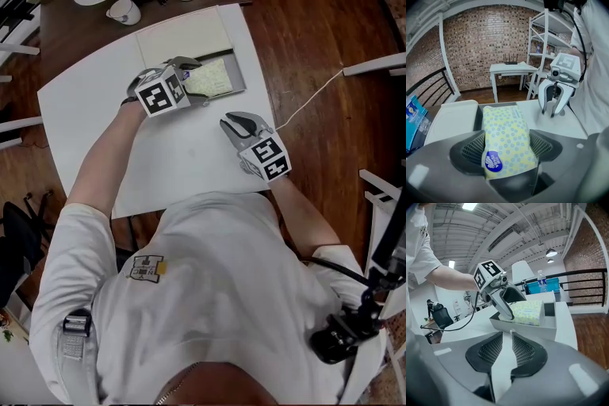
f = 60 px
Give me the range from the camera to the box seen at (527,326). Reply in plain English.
Roughly 0.143 m from the viewpoint.
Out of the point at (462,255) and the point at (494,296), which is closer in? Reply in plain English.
The point at (494,296).
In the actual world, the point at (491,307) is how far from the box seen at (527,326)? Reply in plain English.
~0.555 m
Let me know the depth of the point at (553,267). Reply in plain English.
It's 3.299 m away.
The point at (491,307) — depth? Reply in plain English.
Roughly 0.651 m from the viewpoint.
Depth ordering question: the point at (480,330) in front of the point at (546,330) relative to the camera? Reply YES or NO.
NO
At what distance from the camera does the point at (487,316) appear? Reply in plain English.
Depth: 0.451 m.
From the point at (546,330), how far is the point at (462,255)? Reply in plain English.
Roughly 3.174 m in a straight line.
